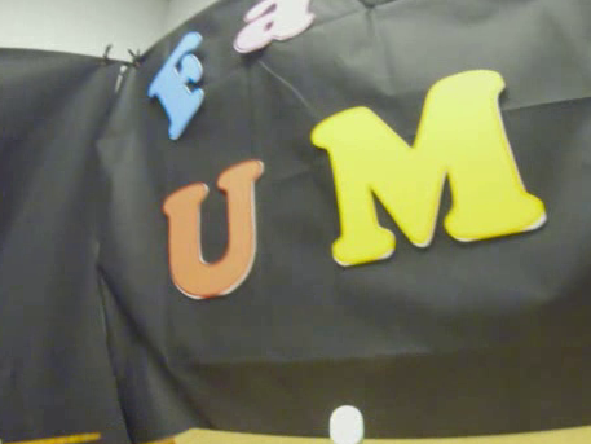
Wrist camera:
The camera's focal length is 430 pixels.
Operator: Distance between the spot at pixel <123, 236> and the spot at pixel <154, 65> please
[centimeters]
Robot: 69
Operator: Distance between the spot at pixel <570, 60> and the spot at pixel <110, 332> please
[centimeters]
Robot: 135
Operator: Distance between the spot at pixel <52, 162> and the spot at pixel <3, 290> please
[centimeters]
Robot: 52
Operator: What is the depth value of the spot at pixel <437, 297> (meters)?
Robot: 0.58
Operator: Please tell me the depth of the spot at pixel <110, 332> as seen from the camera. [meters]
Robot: 1.13
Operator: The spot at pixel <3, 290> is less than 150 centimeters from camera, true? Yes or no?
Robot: yes
